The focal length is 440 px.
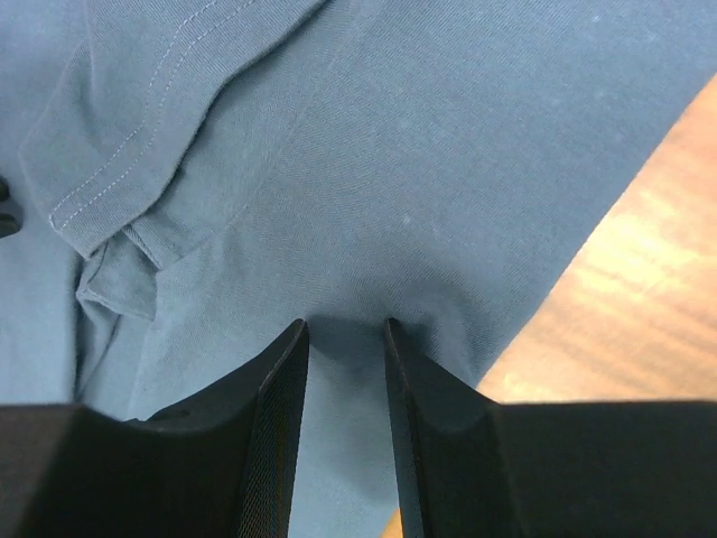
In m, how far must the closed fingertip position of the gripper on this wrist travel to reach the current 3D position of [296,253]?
0.030

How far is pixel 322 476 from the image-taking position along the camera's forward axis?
0.550ft

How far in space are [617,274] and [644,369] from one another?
0.034 metres

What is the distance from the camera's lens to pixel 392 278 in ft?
0.470

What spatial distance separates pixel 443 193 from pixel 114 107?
0.116m

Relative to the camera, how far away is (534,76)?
0.121 meters

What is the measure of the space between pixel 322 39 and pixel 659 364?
5.74 inches

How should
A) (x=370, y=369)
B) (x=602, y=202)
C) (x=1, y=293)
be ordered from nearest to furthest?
1. (x=602, y=202)
2. (x=370, y=369)
3. (x=1, y=293)

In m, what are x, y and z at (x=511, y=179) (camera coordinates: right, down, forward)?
(0.044, -0.027, 0.129)

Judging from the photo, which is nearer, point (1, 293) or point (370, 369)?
point (370, 369)

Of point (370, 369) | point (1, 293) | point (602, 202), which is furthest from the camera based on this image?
point (1, 293)

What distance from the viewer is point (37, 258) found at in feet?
0.568

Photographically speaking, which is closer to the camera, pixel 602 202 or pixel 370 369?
pixel 602 202

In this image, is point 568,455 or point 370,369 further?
point 370,369

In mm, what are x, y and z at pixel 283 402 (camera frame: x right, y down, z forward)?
(-18, 31, 104)

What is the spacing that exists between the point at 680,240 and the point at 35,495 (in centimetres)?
15.5

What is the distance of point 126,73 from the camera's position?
14.6cm

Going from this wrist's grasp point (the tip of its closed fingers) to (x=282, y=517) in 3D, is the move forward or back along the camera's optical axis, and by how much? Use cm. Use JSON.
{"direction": "back", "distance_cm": 4.6}

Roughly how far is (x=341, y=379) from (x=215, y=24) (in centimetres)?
12.3

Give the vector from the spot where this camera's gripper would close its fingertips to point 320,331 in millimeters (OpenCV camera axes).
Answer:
(-9, 1, 6)

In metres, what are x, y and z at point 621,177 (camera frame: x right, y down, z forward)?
(0.074, -0.027, 0.124)

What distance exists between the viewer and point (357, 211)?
14.0 cm

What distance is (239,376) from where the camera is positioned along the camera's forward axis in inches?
3.85

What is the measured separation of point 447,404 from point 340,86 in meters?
0.098

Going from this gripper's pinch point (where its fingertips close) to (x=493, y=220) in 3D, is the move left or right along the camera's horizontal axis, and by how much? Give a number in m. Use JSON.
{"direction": "right", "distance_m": 0.045}

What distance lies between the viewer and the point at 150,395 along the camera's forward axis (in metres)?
0.174

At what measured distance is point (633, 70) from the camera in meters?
0.115
